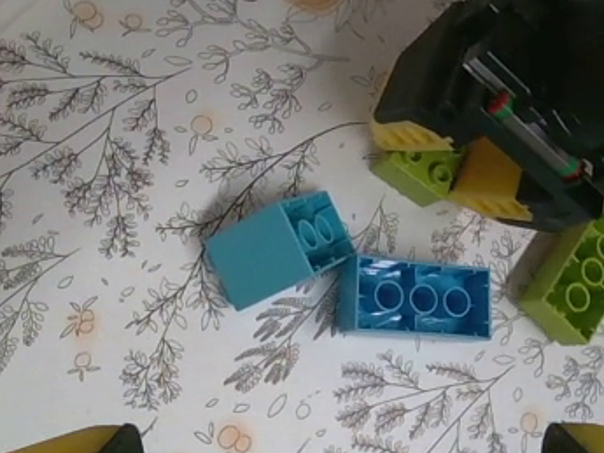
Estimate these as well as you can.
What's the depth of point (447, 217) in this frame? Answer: 0.325 m
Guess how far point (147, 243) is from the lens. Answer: 0.280 m
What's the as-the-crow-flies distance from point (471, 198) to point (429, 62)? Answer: 0.070 m
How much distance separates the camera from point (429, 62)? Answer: 0.255 m
